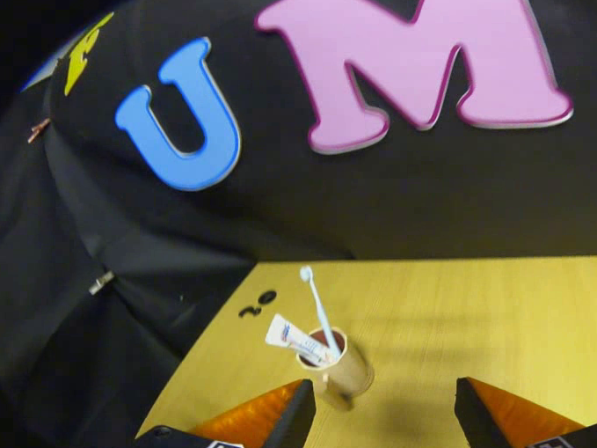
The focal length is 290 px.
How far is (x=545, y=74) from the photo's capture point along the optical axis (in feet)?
0.62

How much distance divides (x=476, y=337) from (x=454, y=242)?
197 millimetres

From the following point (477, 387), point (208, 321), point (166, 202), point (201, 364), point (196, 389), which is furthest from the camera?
point (208, 321)

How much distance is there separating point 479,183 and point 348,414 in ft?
1.40

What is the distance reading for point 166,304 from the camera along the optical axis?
32.72 inches

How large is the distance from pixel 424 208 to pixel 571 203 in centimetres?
24.5

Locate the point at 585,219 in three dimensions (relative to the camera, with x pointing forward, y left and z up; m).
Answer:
(0.274, -0.442, 0.032)

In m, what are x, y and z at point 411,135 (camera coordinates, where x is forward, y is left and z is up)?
(0.334, -0.138, 0.138)

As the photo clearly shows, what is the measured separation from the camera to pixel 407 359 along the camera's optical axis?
1.145 ft

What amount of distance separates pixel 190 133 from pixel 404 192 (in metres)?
0.39

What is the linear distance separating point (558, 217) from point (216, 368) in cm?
71.6

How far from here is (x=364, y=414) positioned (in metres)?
0.30

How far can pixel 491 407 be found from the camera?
0.237 ft

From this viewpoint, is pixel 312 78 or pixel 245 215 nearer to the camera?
pixel 312 78

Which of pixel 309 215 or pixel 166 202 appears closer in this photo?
pixel 309 215

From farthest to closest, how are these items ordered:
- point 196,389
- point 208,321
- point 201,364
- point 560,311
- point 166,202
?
point 208,321 → point 166,202 → point 201,364 → point 196,389 → point 560,311

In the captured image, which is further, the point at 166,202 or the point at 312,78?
the point at 166,202

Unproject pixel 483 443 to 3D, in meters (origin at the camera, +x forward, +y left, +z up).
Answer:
(0.060, -0.066, -0.098)

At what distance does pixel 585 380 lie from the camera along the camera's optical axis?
0.517 ft

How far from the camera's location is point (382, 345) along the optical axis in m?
0.40

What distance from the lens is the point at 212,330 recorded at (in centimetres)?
62.6

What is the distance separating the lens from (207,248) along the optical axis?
76.1cm

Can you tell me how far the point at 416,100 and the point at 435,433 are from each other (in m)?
0.48
